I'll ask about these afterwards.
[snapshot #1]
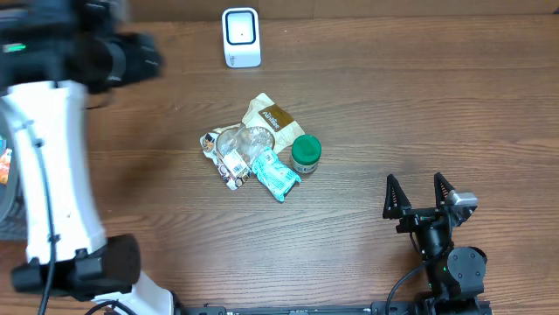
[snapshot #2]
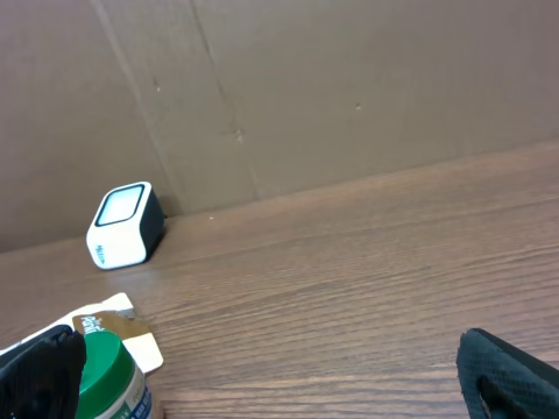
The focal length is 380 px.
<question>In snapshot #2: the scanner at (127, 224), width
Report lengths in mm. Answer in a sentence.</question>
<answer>The width across the scanner at (127, 224) works out to 123 millimetres.</answer>
